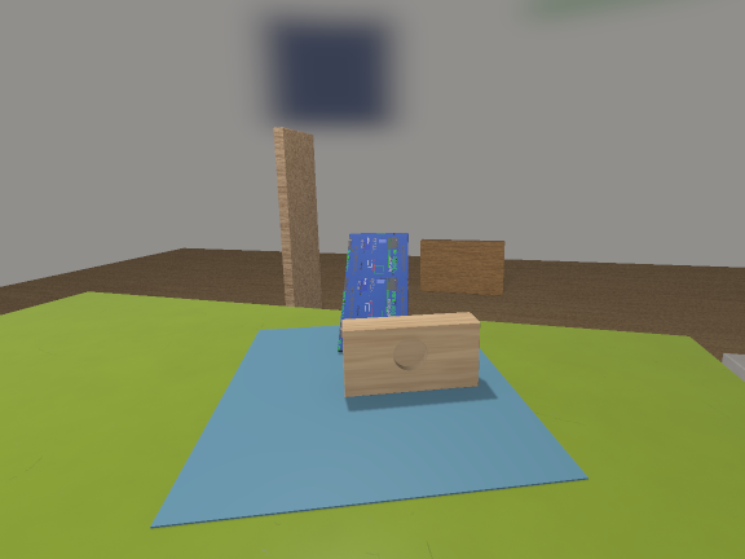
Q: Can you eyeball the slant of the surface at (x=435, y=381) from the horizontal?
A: 90 degrees
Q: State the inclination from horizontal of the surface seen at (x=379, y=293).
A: 46 degrees
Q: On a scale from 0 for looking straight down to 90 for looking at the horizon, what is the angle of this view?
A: 76 degrees
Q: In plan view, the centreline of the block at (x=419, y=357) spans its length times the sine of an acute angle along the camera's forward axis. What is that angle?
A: 5 degrees
